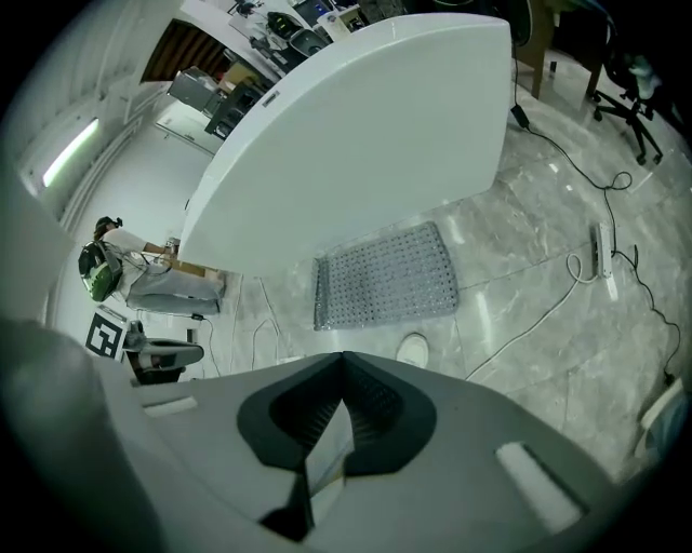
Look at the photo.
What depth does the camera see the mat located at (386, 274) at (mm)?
roughly 644 mm

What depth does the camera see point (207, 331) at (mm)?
roughly 1536 mm

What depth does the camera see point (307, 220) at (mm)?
roughly 581 mm

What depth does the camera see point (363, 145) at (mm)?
roughly 328 mm

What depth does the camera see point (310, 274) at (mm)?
roughly 857 mm

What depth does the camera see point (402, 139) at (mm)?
roughly 318 mm

